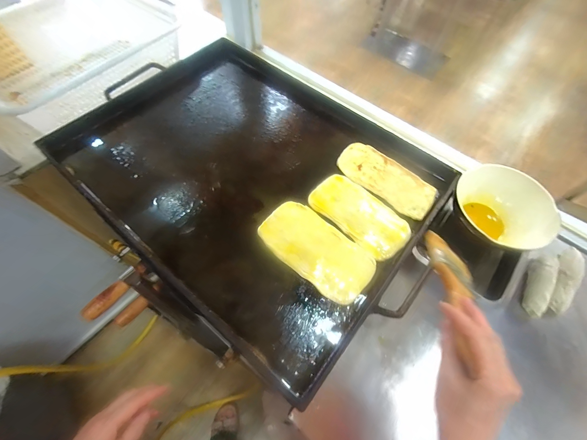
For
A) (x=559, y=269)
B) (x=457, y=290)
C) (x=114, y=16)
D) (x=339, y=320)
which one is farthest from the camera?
(x=114, y=16)

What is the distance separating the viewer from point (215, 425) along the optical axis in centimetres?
101.2

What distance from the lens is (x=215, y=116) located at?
0.617 meters

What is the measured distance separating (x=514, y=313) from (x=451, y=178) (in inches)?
10.89

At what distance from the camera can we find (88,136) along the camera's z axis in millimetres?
578

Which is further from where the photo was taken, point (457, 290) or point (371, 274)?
point (371, 274)

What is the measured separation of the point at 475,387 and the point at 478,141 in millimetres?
1946

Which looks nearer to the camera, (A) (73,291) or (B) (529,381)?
(B) (529,381)

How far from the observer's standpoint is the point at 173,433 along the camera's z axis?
39.81 inches

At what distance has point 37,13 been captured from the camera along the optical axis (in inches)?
26.04

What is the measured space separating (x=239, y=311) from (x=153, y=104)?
1.774 ft

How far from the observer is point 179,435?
1.012 m

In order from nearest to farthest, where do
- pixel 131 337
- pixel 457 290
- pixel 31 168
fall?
pixel 457 290 < pixel 31 168 < pixel 131 337

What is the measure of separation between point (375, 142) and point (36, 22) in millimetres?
873

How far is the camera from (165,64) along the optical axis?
2.203ft

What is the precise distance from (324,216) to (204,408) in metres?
1.018

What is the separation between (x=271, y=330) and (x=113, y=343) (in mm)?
1121

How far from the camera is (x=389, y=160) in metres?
0.555

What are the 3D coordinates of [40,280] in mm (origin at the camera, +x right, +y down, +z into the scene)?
(-734, 177, 784)

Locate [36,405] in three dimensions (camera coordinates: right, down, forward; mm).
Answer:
(-827, 599, 870)

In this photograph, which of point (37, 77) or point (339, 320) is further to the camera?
point (37, 77)

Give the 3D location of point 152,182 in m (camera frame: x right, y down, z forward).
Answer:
(-0.277, -0.074, 0.531)

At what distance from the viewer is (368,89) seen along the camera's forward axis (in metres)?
1.956
